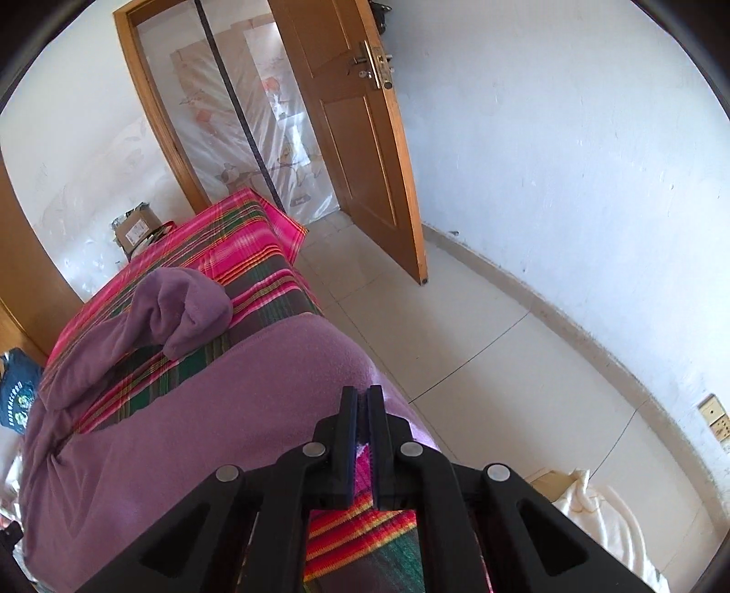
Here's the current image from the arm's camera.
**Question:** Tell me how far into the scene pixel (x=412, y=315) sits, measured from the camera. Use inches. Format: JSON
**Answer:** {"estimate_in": 42.6}

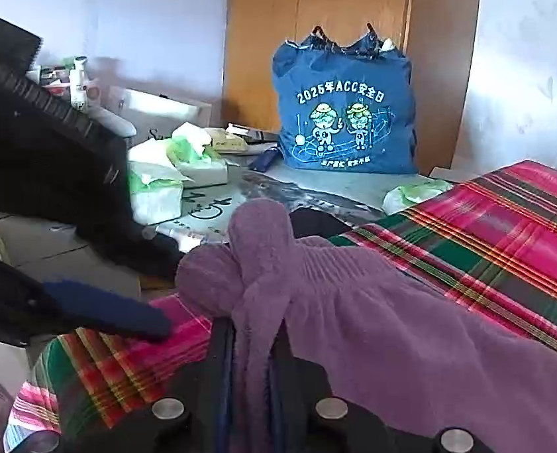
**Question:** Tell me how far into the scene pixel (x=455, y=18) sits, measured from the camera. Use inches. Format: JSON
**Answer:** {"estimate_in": 44.8}

